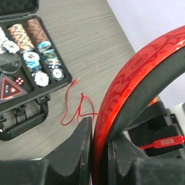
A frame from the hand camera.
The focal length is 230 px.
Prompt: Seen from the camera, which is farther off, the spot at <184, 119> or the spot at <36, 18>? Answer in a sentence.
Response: The spot at <36, 18> is deeper.

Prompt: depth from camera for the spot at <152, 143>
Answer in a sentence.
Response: It's 38.3 centimetres away.

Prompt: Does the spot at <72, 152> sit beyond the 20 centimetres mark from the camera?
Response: no

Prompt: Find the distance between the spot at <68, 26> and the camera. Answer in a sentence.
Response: I'd estimate 76.2 centimetres.

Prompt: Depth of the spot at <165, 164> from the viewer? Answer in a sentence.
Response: I'd say 3.6 centimetres.

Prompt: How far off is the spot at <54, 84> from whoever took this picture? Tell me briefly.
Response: 59.4 centimetres from the camera.

